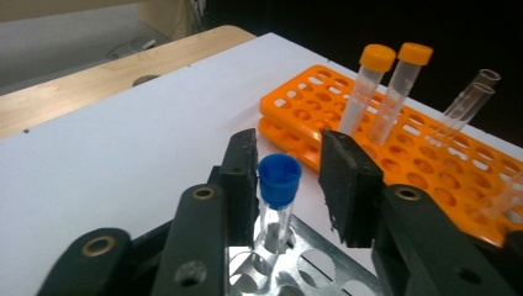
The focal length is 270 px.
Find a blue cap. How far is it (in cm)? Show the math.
Position in the image: (280, 168)
Edges: (279, 153), (279, 207)
Apparent size = 207 - 153 = 54 px
Actual size ~ 1.8 cm
Depth = focal length * actual size / apparent size = 270 * 1.8 / 54 = 9.0 cm
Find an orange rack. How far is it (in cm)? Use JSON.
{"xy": [461, 172], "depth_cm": 23.3}
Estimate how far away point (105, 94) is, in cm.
33.9
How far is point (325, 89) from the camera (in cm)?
29.3
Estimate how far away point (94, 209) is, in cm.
20.9
